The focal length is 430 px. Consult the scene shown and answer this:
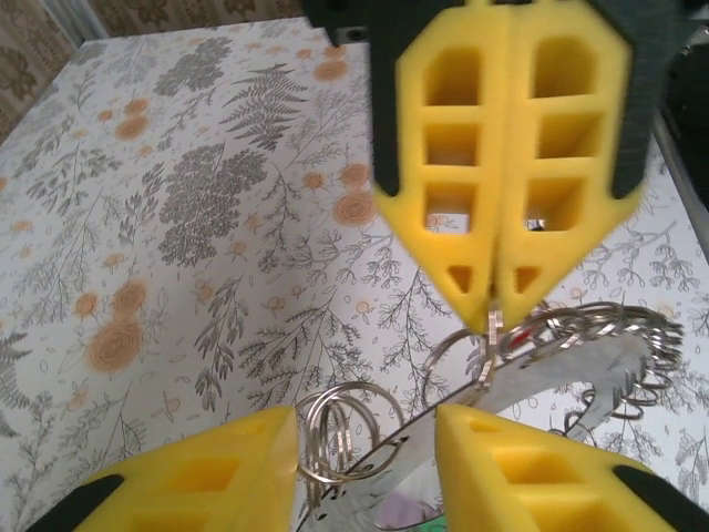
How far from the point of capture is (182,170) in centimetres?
43.9

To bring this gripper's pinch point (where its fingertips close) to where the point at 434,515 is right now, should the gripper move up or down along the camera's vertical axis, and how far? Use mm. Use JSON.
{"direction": "down", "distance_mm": 104}

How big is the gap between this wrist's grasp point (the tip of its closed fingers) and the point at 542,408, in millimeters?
206

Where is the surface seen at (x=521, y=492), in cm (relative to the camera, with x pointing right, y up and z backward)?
(2.2, -3.1, -5.8)

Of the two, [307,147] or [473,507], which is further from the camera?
[307,147]

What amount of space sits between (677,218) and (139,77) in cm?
61.6

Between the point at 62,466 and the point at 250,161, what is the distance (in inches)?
11.55

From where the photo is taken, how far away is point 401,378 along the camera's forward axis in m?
0.285

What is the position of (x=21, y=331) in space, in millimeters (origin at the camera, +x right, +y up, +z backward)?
(-280, -54, -355)

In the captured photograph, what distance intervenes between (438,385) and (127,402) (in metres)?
0.218

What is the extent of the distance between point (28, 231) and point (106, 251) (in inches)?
4.12

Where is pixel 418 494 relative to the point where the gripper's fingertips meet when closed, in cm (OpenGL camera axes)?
(3.2, -9.6, -15.2)

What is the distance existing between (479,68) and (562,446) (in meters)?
0.067

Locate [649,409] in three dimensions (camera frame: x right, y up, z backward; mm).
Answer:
(172, -84, -252)

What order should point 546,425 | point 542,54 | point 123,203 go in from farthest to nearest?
point 123,203, point 546,425, point 542,54

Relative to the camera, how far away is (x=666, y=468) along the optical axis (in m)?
0.234

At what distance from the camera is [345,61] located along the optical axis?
505 mm

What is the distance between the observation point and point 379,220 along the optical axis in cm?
36.2

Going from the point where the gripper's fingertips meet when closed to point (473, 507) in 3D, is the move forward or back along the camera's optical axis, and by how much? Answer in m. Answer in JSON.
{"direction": "back", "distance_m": 0.028}

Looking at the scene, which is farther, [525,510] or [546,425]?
[546,425]

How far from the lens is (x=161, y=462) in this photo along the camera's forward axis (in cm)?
6.7

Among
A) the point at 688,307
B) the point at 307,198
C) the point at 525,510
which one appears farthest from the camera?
the point at 307,198

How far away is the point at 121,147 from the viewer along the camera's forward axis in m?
0.477

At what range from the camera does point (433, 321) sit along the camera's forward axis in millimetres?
304

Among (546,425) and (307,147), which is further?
(307,147)

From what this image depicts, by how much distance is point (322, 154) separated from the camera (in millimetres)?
419

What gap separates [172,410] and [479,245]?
280 millimetres
